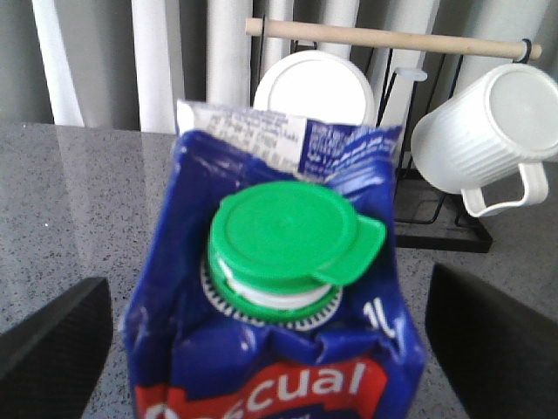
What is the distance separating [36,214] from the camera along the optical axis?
1.319 feet

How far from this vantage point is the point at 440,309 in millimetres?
96

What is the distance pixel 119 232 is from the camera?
39.0 centimetres

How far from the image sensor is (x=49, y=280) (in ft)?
1.10

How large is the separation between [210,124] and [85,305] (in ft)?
0.18

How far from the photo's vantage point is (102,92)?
535mm

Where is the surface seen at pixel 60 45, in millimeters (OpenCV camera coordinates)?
(-246, -162, 484)

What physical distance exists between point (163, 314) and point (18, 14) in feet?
1.82

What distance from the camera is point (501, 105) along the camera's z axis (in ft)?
1.03

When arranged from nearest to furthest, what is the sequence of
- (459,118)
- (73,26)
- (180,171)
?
(180,171) → (459,118) → (73,26)

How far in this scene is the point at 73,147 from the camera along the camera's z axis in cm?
51.1

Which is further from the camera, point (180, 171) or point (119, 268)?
point (119, 268)

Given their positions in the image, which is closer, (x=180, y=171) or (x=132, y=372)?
(x=132, y=372)

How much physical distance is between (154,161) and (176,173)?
0.42m

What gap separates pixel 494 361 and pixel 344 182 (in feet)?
0.17

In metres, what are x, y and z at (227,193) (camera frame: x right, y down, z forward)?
(-0.013, 0.001, 0.106)

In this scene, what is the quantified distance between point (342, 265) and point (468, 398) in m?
0.04

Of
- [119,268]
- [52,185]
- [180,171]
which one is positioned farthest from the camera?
[52,185]

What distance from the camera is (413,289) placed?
0.36 meters

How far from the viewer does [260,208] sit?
0.309 ft

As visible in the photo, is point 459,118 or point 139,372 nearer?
point 139,372

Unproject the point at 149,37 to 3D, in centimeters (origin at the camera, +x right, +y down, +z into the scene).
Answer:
(-14.6, -17.0, 48.2)

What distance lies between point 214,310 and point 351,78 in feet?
0.83
